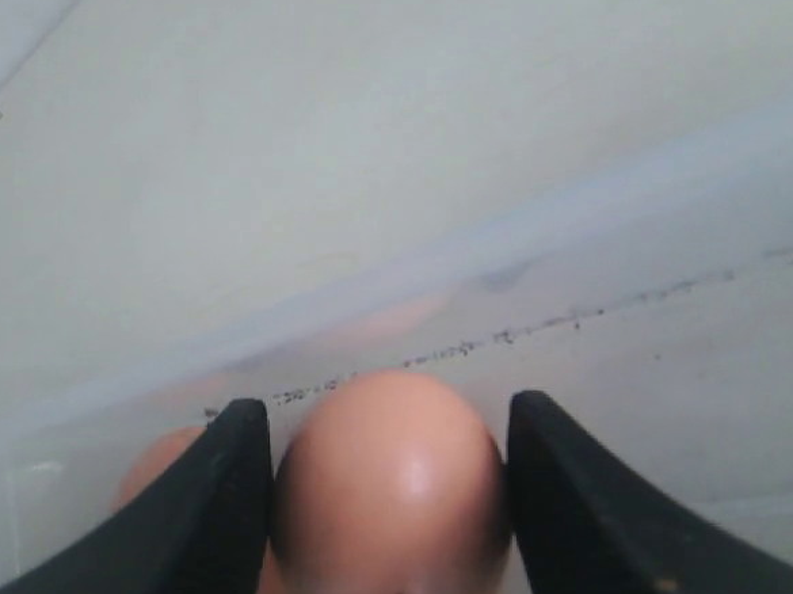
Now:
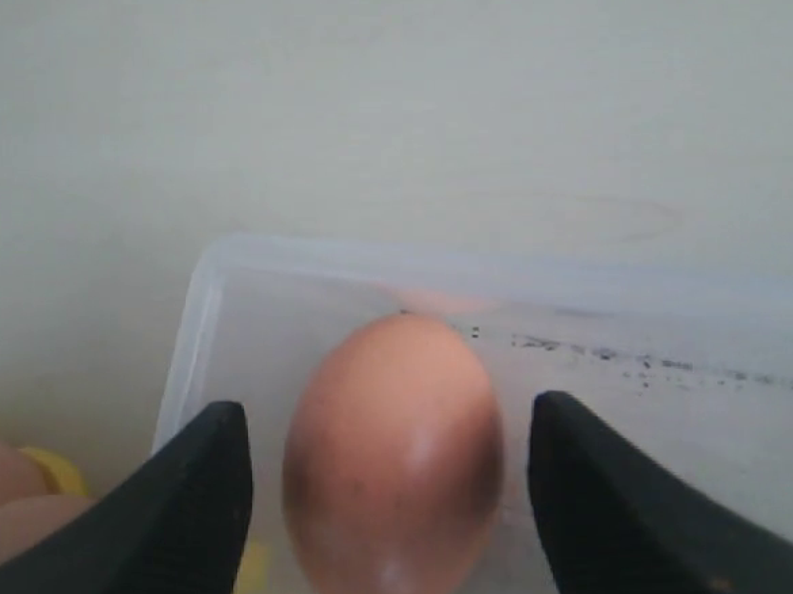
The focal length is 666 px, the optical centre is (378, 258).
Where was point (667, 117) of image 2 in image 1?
[327, 180]
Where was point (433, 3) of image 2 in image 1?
[159, 149]
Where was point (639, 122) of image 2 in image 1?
[312, 191]
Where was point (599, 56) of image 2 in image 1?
[273, 150]
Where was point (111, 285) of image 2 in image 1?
[10, 479]
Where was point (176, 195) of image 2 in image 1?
[34, 380]
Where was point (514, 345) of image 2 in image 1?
[288, 402]
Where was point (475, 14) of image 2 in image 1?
[188, 147]
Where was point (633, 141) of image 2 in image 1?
[313, 207]
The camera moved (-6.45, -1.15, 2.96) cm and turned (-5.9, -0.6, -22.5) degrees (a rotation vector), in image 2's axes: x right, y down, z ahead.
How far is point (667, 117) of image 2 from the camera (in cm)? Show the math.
Same point in image 1: (327, 180)
Lens distortion: small
Without the rotation = (327, 180) rotated by (5.9, 0.6, 22.5) degrees = (381, 99)
Disparity in x = 381 − 667 = -286 px
Pixels from centre = 381 − 378 = 3 px
Depth = (focal length × move right − pixels from centre × move ahead) ÷ disparity = (666 × (-6.45) − 3 × 2.96) ÷ (-286) = (-4295.7 − 8.88) ÷ (-286) = -4304.58 ÷ (-286) = 15.1 cm
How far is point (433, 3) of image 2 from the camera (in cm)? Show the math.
Same point in image 1: (159, 149)
Lens distortion: small
Without the rotation = (159, 149) rotated by (5.9, 0.6, 22.5) degrees = (234, 2)
Disparity in x = 234 − 433 = -199 px
Pixels from centre = 234 − 378 = -144 px
Depth = (focal length × move right − pixels from centre × move ahead) ÷ disparity = (666 × (-6.45) − (-144) × 2.96) ÷ (-199) = (-4295.7 − (-426.24)) ÷ (-199) = -3869.46 ÷ (-199) = 19.4 cm
